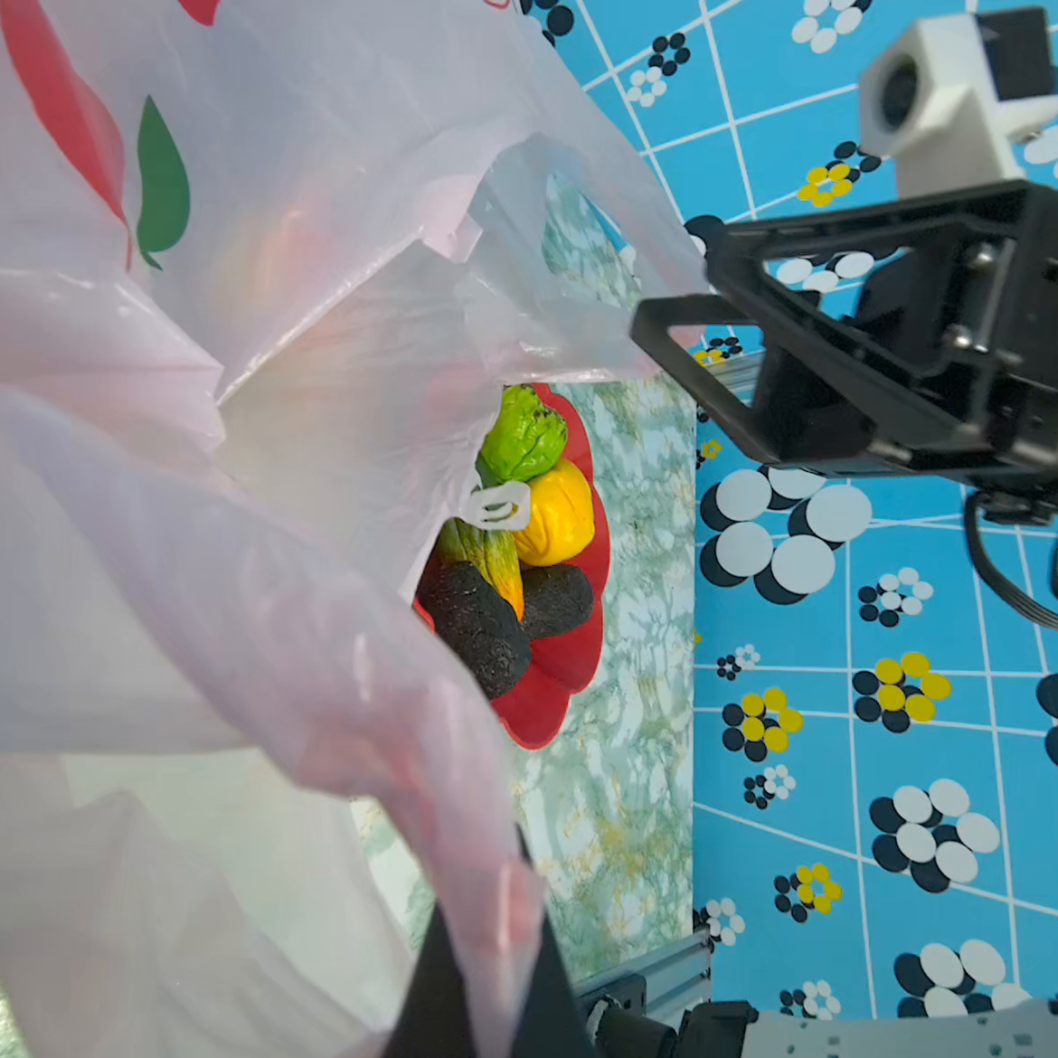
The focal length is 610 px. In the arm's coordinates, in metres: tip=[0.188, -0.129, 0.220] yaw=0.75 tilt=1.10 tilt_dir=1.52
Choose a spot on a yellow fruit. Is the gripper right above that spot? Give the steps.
Yellow fruit: at (558, 533)
Spot straight below the gripper: (419, 841)
Gap right in the picture ≈ 0.301 m
Gap up in the picture ≈ 0.101 m
Picture right, in the arm's axes = (cos(yaw), sin(yaw)) = (cos(0.75), sin(0.75)) = (0.732, 0.682)
Picture up, in the arm's axes = (-sin(yaw), cos(yaw)) = (-0.682, 0.732)
Move = gap right * picture right + gap up * picture up = 0.301 * (0.732, 0.682) + 0.101 * (-0.682, 0.732) = (0.151, 0.279) m
New position = tip + move = (0.188, -0.129) + (0.151, 0.279) = (0.339, 0.150) m
Length of the move = sqrt(0.151^2 + 0.279^2) = 0.317 m
Lined up (within 0.02 m)? 0.317 >= 0.02, so no
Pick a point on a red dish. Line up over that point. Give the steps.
Red dish: at (564, 657)
Spot straight below the gripper: (419, 841)
Gap right in the picture ≈ 0.346 m
Gap up in the picture ≈ 0.019 m
Picture right, in the arm's axes = (cos(yaw), sin(yaw)) = (cos(0.75), sin(0.75)) = (0.732, 0.682)
Picture up, in the arm's axes = (-sin(yaw), cos(yaw)) = (-0.682, 0.732)
Move = gap right * picture right + gap up * picture up = 0.346 * (0.732, 0.682) + 0.019 * (-0.682, 0.732) = (0.240, 0.250) m
New position = tip + move = (0.188, -0.129) + (0.240, 0.250) = (0.428, 0.121) m
Length of the move = sqrt(0.240^2 + 0.250^2) = 0.347 m
Lined up to begin with (within 0.02 m)? 0.347 >= 0.02, so no
